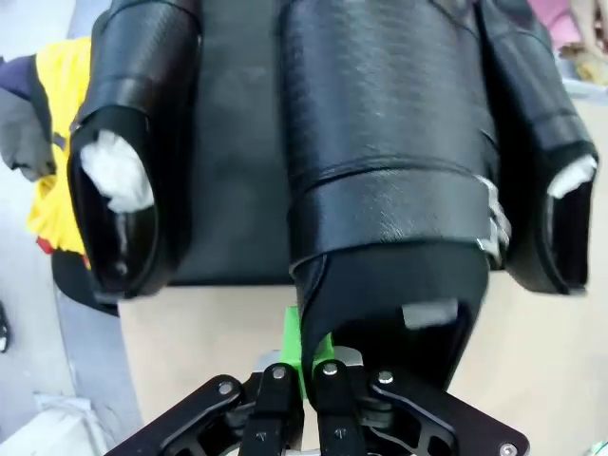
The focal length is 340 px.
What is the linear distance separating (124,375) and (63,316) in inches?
15.12

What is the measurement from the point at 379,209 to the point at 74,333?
5.235ft

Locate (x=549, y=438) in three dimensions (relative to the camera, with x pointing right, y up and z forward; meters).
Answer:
(0.387, -0.325, 0.377)

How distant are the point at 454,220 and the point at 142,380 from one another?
1.281 ft

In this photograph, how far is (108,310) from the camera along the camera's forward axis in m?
0.769

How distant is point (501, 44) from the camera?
208mm

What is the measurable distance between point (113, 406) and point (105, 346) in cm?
30.2

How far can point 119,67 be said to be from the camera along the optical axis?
176 millimetres

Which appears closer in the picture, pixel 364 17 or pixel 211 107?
pixel 364 17

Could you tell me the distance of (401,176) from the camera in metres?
0.110

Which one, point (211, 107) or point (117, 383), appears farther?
point (117, 383)

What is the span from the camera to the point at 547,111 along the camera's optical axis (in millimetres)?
191

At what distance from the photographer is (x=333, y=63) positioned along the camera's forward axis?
125 millimetres

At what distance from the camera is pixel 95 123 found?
0.164 metres

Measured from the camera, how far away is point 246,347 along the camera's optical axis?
35.7 cm

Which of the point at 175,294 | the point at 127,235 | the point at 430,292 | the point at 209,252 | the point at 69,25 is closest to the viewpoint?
the point at 430,292

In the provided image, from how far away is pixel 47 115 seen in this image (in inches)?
20.76

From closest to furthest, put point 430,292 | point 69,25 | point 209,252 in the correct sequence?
point 430,292, point 209,252, point 69,25

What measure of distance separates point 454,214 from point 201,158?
212 mm

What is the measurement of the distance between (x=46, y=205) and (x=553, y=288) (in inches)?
36.43

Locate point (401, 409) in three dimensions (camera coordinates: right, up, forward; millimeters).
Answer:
(28, -51, 89)

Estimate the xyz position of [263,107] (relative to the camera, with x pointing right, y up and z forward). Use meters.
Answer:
(-0.033, 0.098, 0.255)

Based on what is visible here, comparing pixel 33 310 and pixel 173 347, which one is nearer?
pixel 173 347
